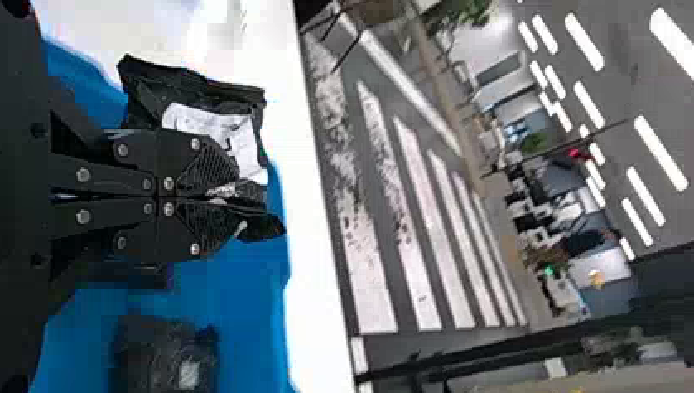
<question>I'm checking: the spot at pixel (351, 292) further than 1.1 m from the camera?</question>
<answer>yep</answer>
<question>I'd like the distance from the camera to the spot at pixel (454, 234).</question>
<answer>3.98 m</answer>
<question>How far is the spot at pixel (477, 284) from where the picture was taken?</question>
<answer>3.93 m</answer>
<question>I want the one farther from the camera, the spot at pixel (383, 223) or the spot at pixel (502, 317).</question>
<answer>the spot at pixel (502, 317)</answer>
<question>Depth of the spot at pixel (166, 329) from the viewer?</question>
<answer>0.25 m</answer>
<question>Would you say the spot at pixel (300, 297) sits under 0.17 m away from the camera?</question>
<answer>nope</answer>
